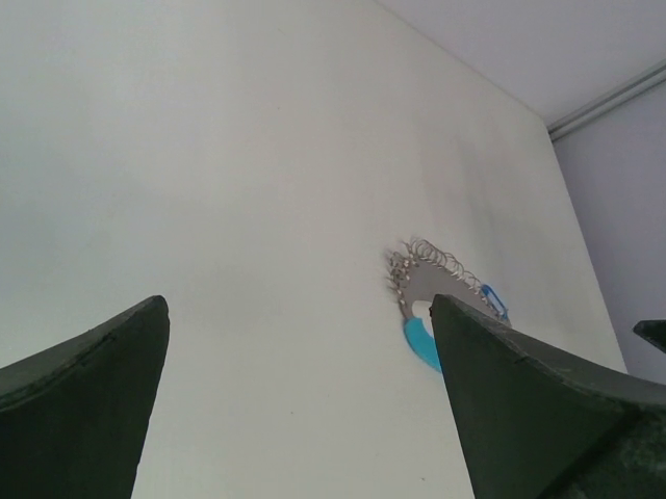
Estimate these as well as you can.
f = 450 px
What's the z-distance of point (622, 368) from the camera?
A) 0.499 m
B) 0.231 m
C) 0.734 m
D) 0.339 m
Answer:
C
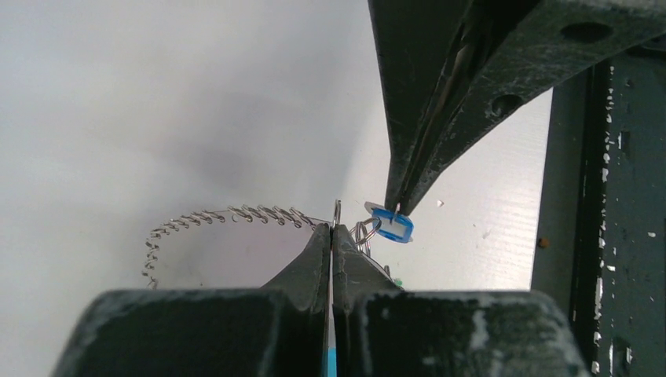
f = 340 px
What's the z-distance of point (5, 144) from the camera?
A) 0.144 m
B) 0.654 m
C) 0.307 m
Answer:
C
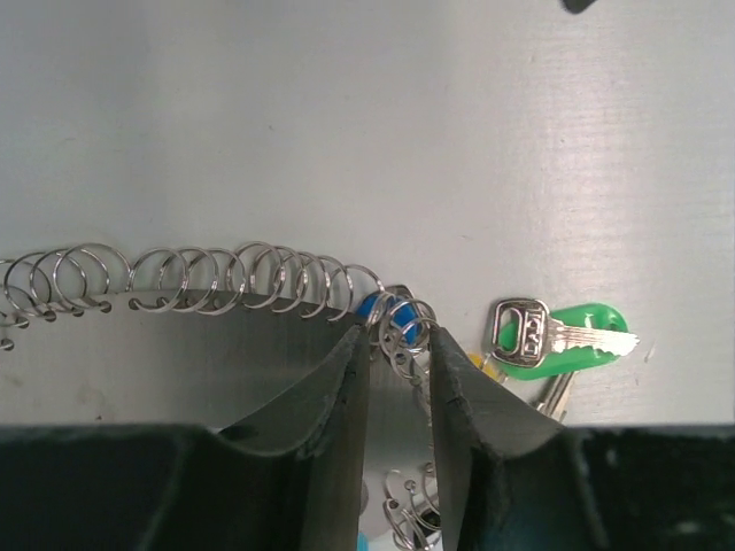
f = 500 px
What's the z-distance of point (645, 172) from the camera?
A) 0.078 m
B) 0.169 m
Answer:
B
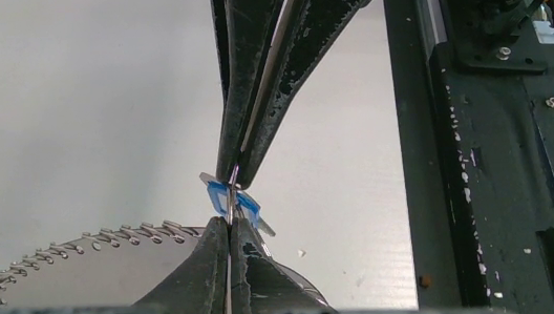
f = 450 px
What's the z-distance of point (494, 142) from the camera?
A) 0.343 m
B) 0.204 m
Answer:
A
